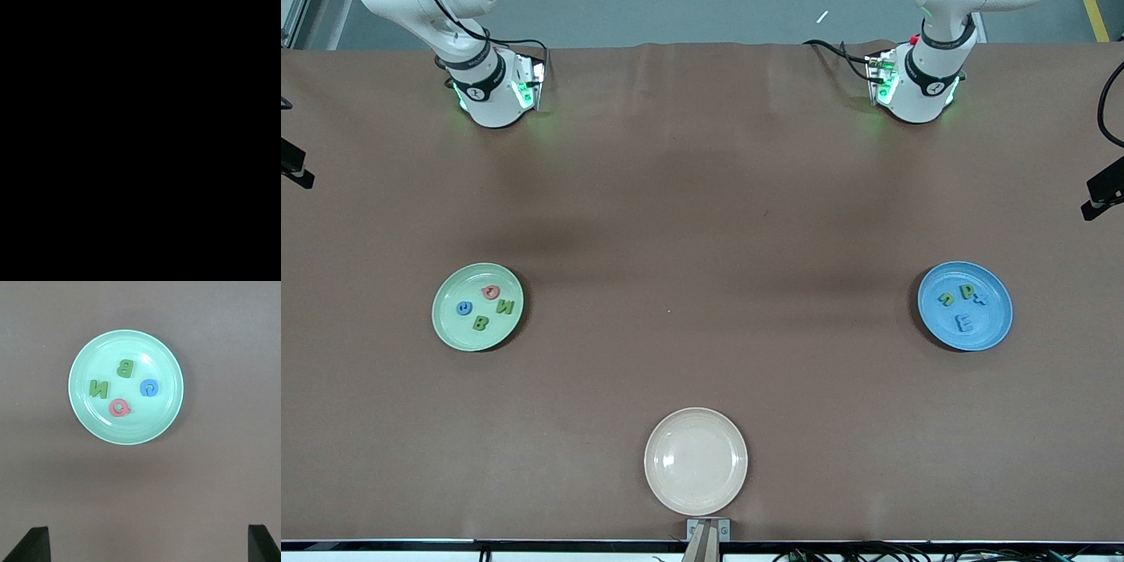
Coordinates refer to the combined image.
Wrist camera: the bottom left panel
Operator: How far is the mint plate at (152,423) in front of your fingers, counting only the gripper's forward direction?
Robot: 437 millimetres.
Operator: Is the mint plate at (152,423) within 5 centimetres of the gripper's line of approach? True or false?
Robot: True.
